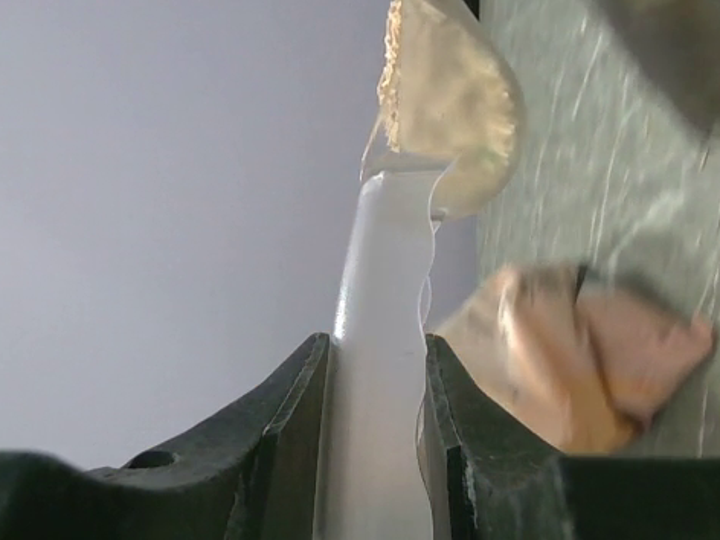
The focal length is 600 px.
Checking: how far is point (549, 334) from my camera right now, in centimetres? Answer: 33.3 centimetres or so.
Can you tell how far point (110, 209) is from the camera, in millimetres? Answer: 812 millimetres.
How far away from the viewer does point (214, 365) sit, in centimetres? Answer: Maybe 85.5 centimetres.
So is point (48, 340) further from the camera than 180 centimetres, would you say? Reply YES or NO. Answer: NO
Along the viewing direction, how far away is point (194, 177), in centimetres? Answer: 81.3 centimetres, roughly.
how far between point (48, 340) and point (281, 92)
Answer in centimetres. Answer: Around 46.0 centimetres, point to point.
